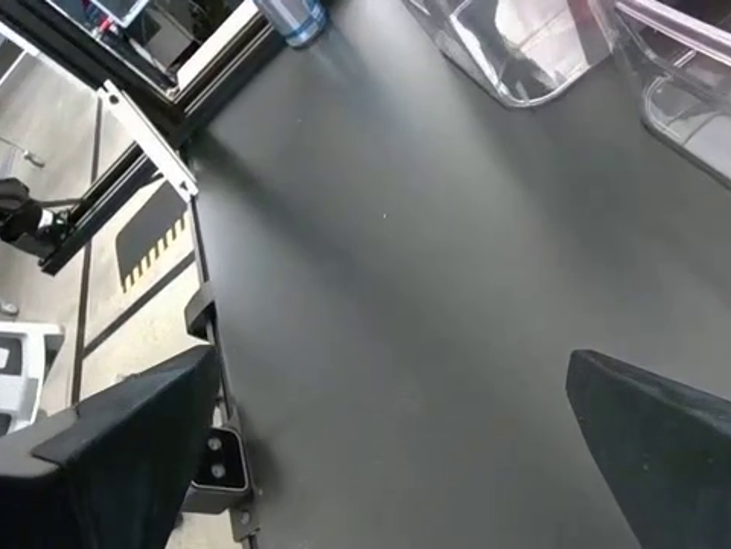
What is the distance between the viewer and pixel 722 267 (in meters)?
0.216

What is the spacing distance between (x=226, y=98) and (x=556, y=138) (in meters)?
0.417

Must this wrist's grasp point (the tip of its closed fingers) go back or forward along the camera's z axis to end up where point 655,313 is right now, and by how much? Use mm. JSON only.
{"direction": "forward", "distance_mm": 113}

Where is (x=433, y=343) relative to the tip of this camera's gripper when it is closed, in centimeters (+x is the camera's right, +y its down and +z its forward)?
(3.1, 2.0, 17.0)

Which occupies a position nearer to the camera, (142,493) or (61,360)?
(142,493)

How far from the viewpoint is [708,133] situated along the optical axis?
243 millimetres

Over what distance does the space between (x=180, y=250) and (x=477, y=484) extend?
211.0cm

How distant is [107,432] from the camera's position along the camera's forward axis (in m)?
0.065

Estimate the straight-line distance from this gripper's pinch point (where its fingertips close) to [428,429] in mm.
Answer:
163

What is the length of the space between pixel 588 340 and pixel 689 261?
0.055m

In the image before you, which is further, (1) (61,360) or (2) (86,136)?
(2) (86,136)

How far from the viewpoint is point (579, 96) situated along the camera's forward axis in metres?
0.297

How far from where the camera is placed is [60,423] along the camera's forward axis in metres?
0.067

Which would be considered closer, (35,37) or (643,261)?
(643,261)

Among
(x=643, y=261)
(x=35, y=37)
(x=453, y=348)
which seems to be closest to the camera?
(x=643, y=261)

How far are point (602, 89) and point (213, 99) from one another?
43.7 centimetres

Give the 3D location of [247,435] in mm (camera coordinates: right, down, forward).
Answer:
(-80, 108, 329)

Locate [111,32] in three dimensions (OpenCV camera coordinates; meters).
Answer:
(-1.187, -1.129, 2.258)

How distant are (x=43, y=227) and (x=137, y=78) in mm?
252

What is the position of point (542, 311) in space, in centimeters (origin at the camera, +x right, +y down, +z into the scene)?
(8.9, 1.9, 25.2)

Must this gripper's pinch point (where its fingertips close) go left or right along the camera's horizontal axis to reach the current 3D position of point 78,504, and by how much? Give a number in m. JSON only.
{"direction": "left", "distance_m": 0.042}

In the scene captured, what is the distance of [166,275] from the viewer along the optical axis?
2.127m

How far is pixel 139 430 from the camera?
72mm

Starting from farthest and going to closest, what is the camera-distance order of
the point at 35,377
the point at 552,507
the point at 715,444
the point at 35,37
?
the point at 35,377 > the point at 35,37 > the point at 552,507 > the point at 715,444

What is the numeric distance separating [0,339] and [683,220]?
165.1cm

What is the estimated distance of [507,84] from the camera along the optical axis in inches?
12.13

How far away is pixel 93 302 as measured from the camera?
2462 mm
